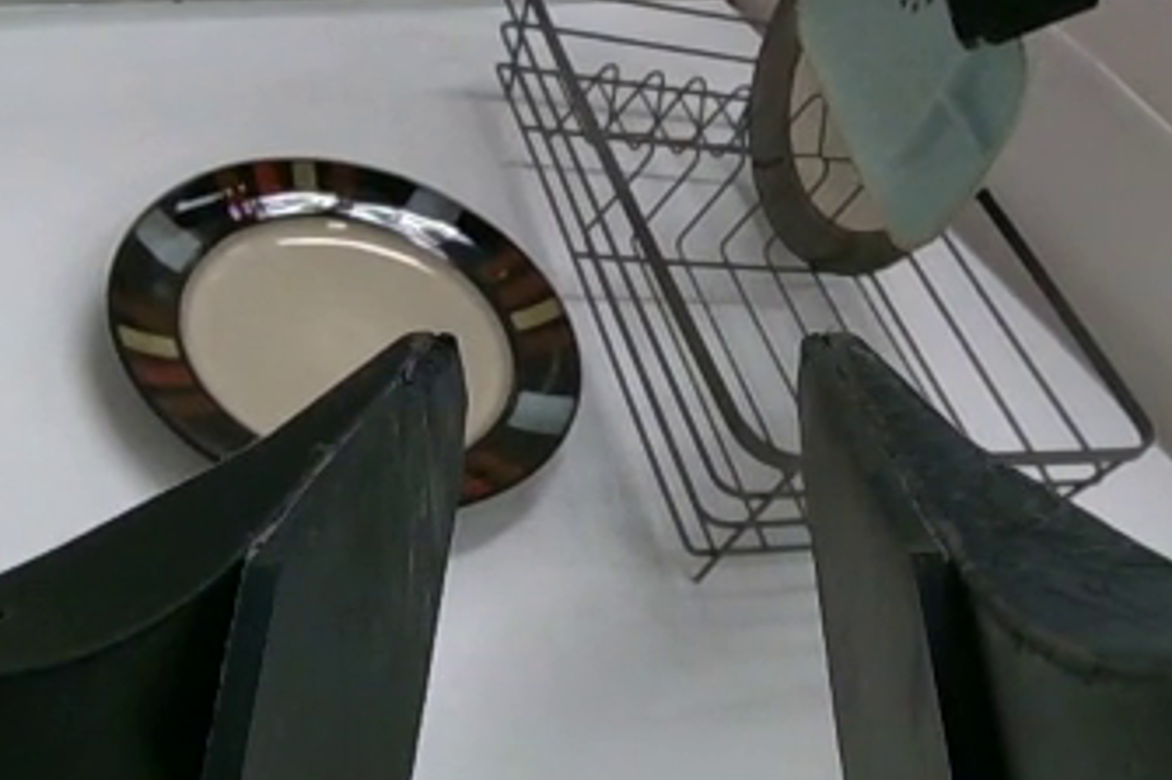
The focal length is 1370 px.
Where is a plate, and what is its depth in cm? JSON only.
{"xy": [267, 274], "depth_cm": 65.3}
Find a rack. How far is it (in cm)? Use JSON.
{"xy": [624, 71], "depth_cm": 94.9}
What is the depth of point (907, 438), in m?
0.107
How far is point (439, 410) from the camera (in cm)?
13.7
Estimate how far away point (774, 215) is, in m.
0.852
